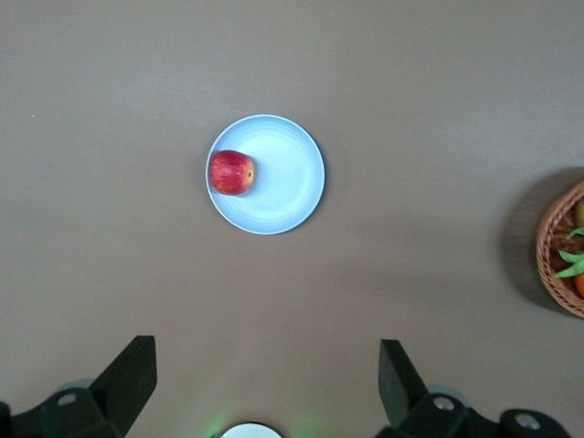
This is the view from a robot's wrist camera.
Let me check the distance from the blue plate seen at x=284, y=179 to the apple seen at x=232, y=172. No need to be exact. Around 10 centimetres
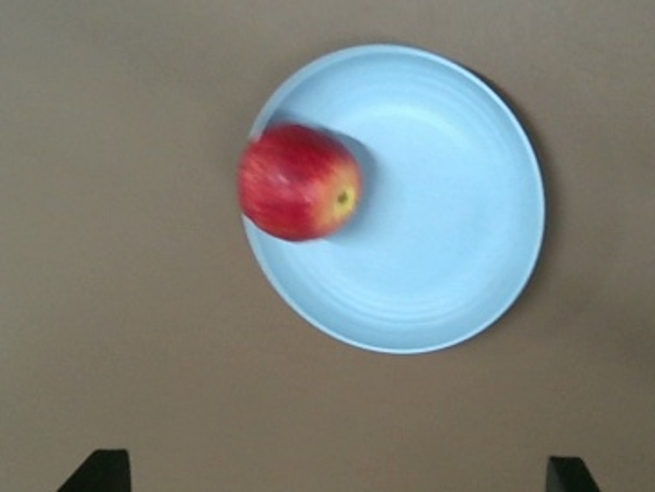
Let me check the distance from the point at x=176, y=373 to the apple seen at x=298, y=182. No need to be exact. Around 25 centimetres
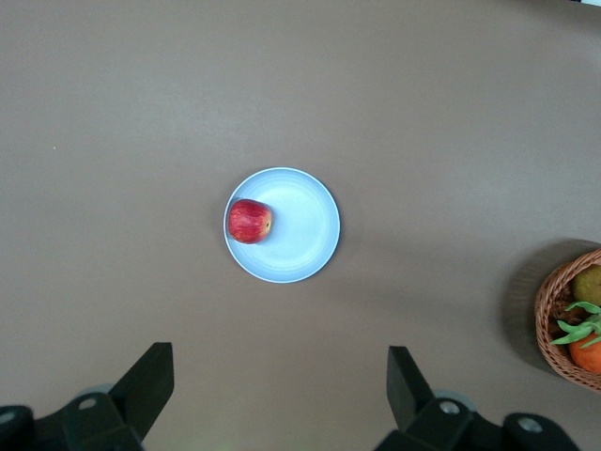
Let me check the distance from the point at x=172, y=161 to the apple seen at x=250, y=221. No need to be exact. Around 20 centimetres
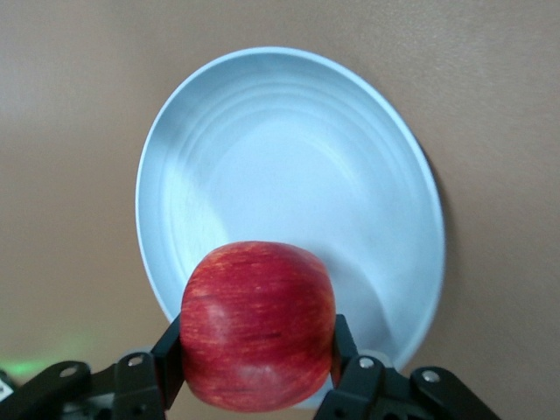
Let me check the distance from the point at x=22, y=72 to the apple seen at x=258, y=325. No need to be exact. Around 39 centimetres
